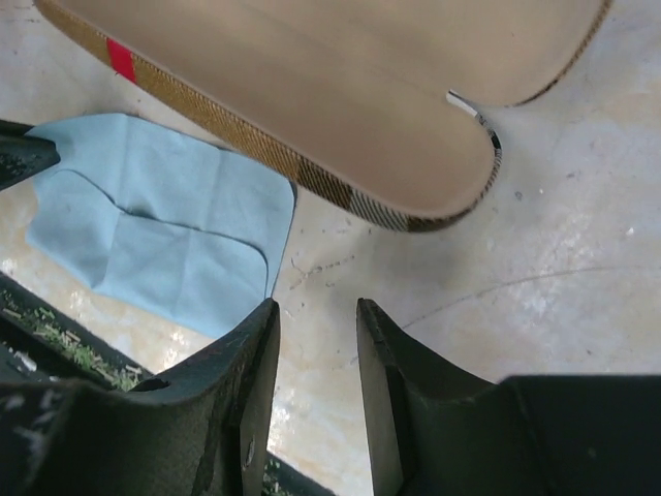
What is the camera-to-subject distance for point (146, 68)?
0.370 ft

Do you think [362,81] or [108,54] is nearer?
[108,54]

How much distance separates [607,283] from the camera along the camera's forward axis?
0.136 meters

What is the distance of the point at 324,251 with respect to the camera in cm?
16.5

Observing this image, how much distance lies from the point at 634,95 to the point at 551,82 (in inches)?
0.96

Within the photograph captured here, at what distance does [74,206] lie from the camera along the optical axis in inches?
7.93

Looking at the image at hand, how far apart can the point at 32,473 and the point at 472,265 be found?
14.1 centimetres

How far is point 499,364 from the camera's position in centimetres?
15.3

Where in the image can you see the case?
(341, 115)

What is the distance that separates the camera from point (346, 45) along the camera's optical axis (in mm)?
146

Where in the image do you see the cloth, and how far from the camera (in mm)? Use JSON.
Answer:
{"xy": [166, 228], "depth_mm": 187}

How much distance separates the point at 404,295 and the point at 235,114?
92mm

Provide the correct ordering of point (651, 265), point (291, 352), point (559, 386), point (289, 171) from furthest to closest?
1. point (291, 352)
2. point (651, 265)
3. point (289, 171)
4. point (559, 386)

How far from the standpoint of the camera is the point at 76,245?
20.6cm

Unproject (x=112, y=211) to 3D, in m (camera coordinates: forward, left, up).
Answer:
(0.195, 0.106, 0.019)

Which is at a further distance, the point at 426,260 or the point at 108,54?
the point at 426,260

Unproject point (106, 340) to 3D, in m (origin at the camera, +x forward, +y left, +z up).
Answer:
(0.213, 0.119, -0.047)

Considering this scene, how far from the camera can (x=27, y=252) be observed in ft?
0.719
